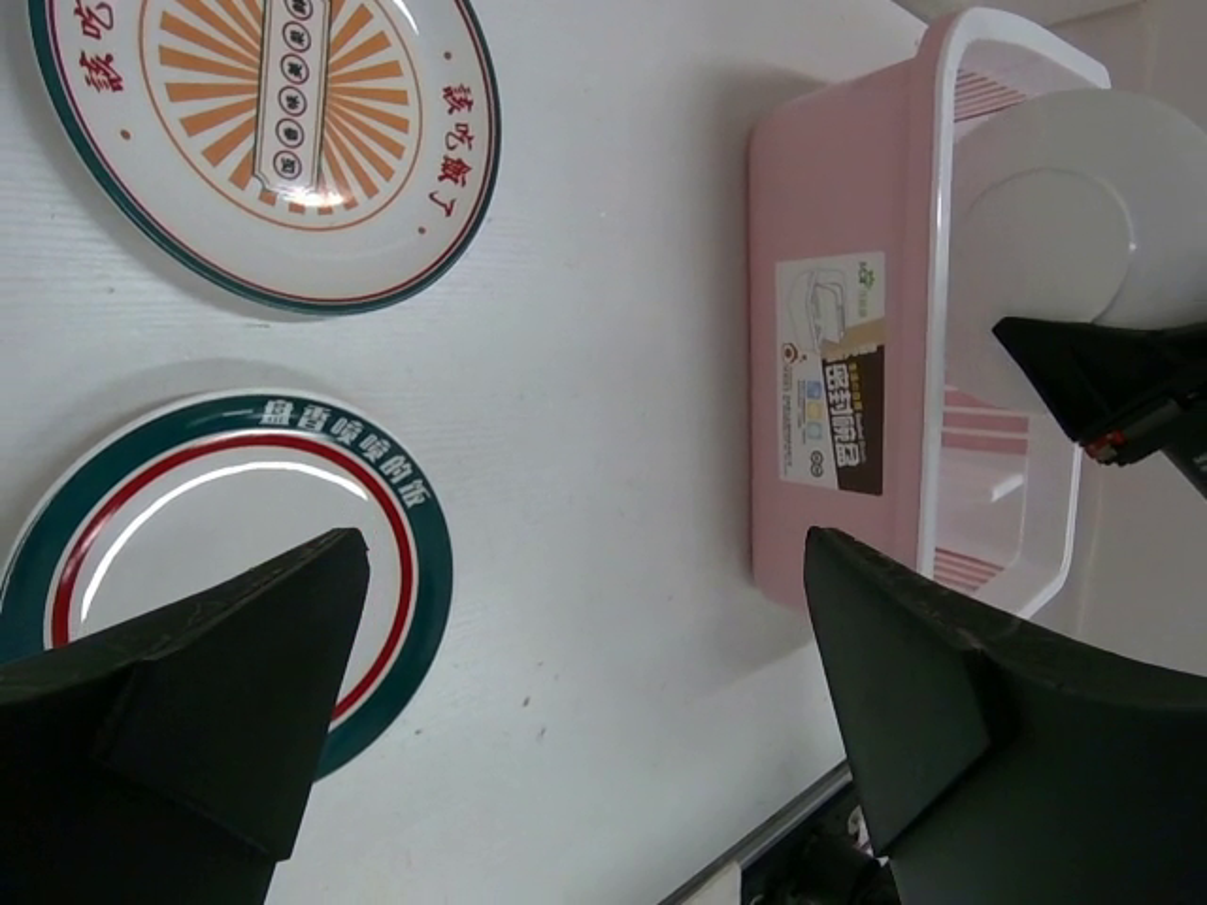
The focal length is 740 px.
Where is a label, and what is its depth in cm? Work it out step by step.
Position in the image: (832, 334)
Opposite edges: (831, 259), (831, 487)
Size in the image = 487 - 259 = 228 px
Actual size ≈ 14.6 cm
Depth = focal length * actual size / size in the image = 740 * 14.6 / 228 = 47.4 cm
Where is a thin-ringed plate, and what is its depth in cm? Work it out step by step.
Position in the image: (298, 146)
Opposite edges: (82, 156), (496, 156)
Size in the image = 496 - 82 = 414 px
Actual size ≈ 16.9 cm
Depth = focal length * actual size / size in the image = 740 * 16.9 / 414 = 30.2 cm
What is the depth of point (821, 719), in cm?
68.6
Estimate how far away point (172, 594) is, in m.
0.289
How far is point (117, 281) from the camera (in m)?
0.267
